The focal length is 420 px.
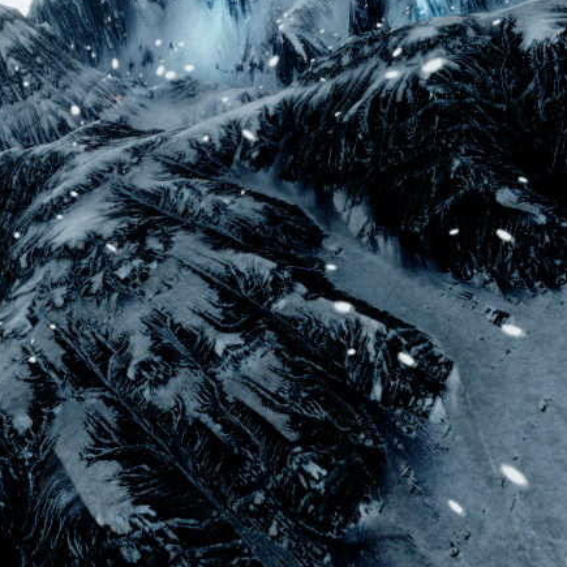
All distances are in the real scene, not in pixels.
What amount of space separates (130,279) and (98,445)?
161 centimetres

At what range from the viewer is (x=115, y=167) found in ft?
20.7

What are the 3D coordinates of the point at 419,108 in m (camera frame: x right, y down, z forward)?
(1.44, -1.85, 4.14)

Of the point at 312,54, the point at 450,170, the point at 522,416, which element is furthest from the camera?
the point at 312,54

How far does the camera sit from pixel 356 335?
3373mm

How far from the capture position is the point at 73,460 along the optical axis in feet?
10.9

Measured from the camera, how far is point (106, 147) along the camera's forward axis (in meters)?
7.91

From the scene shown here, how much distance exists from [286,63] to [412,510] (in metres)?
16.2

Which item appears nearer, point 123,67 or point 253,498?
point 253,498

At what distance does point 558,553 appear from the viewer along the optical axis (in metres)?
2.32

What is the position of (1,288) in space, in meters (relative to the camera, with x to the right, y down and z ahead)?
(-3.80, 0.03, 6.15)

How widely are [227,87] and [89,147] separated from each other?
1285cm

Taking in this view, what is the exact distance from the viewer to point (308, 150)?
5239mm

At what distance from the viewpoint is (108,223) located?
4.89m

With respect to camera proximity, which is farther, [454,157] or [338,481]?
[454,157]

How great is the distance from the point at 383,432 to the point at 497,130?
3116 mm

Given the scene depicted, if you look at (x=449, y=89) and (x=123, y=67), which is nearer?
(x=449, y=89)

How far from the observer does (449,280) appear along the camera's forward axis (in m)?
3.67

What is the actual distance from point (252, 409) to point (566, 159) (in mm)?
3612

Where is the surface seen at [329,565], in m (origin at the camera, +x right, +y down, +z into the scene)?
(0.29, 1.65, 2.61)

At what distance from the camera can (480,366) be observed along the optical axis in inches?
122

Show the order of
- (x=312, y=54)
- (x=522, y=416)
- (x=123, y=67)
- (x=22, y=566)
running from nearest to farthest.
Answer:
1. (x=522, y=416)
2. (x=22, y=566)
3. (x=312, y=54)
4. (x=123, y=67)

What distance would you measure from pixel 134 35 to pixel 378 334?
1104 inches
